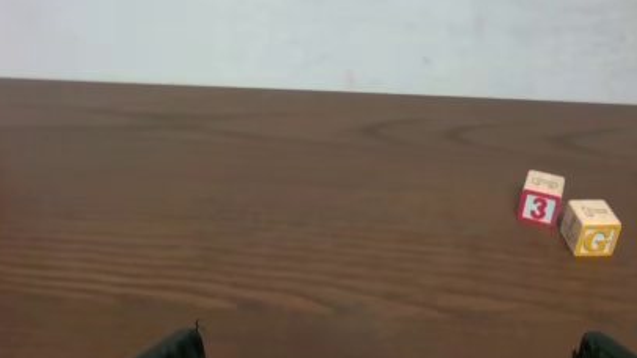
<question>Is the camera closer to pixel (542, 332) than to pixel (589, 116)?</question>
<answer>yes</answer>
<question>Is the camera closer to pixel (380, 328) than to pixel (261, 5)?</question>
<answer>yes</answer>
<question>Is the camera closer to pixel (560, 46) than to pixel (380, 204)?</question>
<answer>no</answer>
